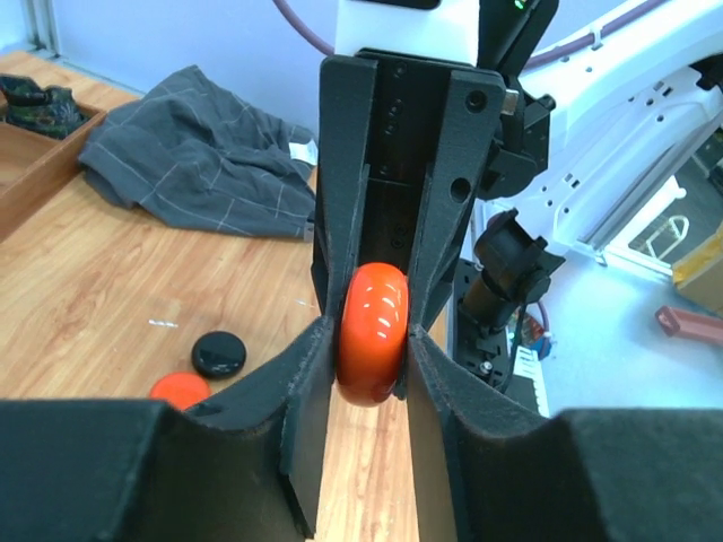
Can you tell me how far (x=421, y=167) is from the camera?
0.191 m

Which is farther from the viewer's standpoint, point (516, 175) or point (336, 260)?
point (516, 175)

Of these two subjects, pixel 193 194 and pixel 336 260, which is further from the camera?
pixel 193 194

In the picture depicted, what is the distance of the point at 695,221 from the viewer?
10.556 feet

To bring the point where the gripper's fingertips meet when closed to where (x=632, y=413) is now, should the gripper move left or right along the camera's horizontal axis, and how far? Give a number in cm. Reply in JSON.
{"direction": "right", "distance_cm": 2.1}

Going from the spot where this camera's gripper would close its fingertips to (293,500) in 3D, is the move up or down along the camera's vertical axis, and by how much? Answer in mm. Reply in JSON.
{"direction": "down", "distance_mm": 19}

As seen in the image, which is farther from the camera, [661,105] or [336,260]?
[661,105]

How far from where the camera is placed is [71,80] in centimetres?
64.5

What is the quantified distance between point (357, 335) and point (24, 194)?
0.466 metres

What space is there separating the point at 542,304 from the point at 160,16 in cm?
73.6

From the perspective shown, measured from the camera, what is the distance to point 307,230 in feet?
1.846

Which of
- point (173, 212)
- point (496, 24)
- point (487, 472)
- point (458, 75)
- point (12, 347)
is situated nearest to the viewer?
point (487, 472)

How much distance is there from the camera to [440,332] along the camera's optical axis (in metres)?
0.539

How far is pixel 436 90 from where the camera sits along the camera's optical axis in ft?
0.573

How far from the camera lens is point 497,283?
0.494m

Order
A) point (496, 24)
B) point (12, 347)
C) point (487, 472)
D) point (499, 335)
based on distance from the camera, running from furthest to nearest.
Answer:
point (499, 335) → point (12, 347) → point (496, 24) → point (487, 472)

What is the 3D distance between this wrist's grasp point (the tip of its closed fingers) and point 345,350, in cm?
1.7

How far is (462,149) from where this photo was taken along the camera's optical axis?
16.8cm

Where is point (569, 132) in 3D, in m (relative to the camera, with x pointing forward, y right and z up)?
(0.319, 0.147, 0.104)

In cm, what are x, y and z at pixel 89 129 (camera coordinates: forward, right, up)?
(50.9, -32.5, 17.0)

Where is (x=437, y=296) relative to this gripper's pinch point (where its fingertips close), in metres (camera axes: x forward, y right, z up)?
(0.056, 0.033, 0.009)

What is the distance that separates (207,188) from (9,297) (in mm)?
229

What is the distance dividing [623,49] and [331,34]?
48.1cm

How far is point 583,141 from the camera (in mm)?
428

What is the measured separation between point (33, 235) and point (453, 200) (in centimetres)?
46.2

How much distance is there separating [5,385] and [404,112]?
37.1 centimetres

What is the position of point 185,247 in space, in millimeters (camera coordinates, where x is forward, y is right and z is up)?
(498, -207, 31)
